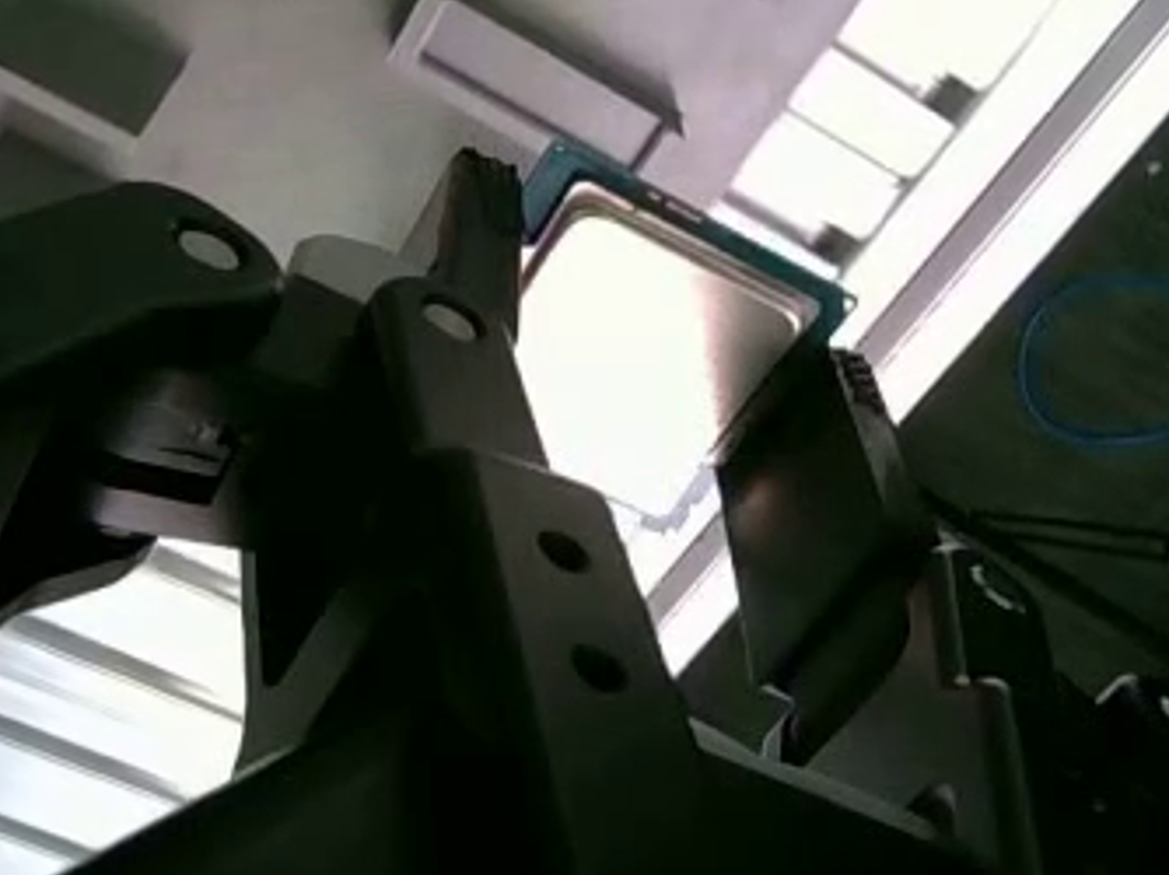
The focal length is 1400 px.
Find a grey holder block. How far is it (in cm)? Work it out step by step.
Pixel: (474, 61)
Edges: (407, 25), (641, 159)
Span in the image = sqrt((641 - 407)**2 + (159 - 25)**2) = 270 px
True span ~ 5.3 cm
Depth = focal length * true span / span in the image = 1400 * 5.3 / 270 = 27.5 cm
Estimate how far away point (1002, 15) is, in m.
0.28
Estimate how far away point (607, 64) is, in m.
0.28
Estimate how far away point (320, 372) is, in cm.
11.2
